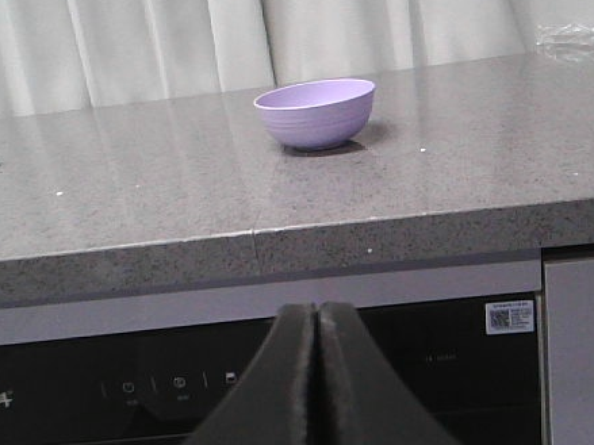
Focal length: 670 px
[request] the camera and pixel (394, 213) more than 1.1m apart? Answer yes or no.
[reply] no
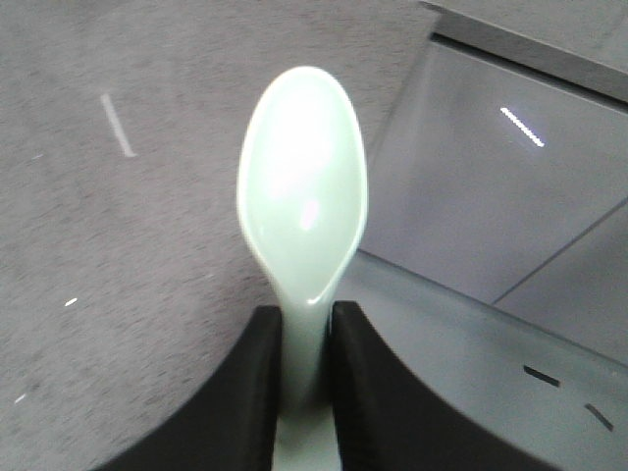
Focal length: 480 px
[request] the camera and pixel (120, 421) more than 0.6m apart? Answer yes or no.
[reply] no
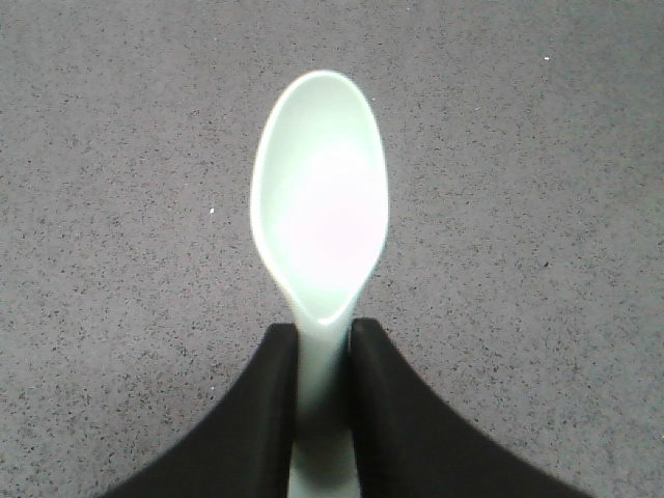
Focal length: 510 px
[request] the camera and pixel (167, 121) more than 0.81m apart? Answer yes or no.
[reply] no
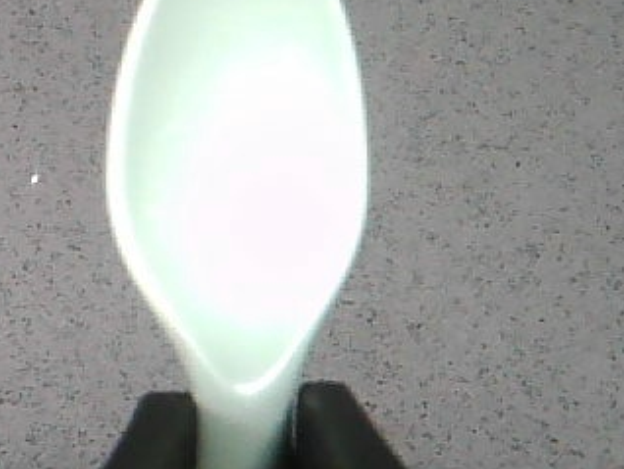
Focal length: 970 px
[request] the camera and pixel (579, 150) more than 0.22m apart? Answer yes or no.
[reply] yes
